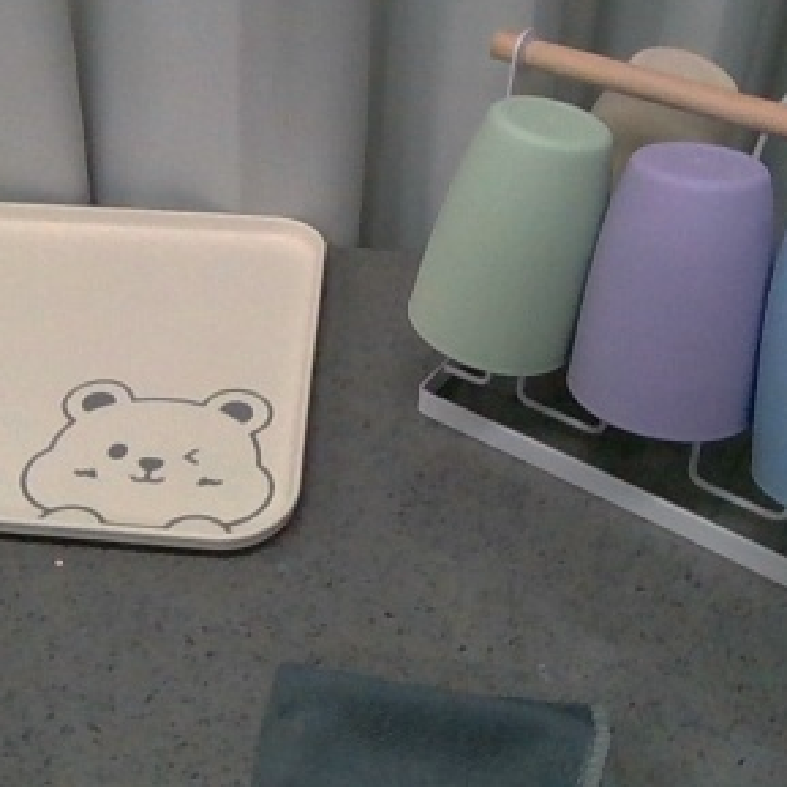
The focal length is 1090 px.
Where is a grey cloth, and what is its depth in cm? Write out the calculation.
Position in the image: (426, 780)
Edges: (254, 770), (611, 770)
Apparent size = 611 - 254 = 357 px
True size ~ 11.9 cm
Depth = focal length * true size / apparent size = 1090 * 11.9 / 357 = 36.3 cm
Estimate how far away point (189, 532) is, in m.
0.464
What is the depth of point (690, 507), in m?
0.477
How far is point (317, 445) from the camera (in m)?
0.525
